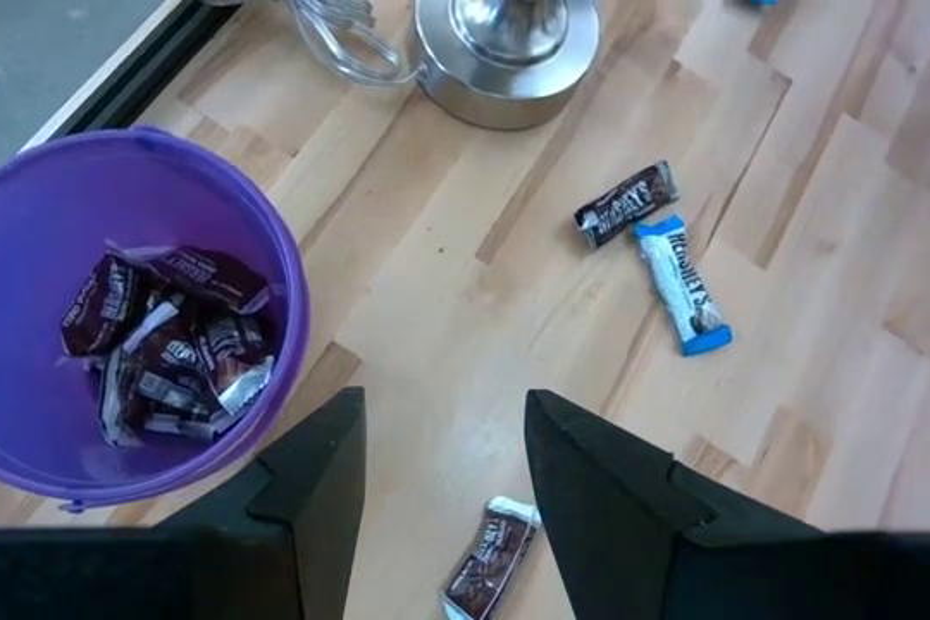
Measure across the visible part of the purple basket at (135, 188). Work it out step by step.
Real span ≈ 14.7 cm
Edge pixels: (61, 139), (150, 495)
Span in the image = √((150 − 61)² + (495 − 139)²) = 367 px
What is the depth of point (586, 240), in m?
0.37
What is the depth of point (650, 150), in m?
0.39
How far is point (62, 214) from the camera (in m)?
0.26
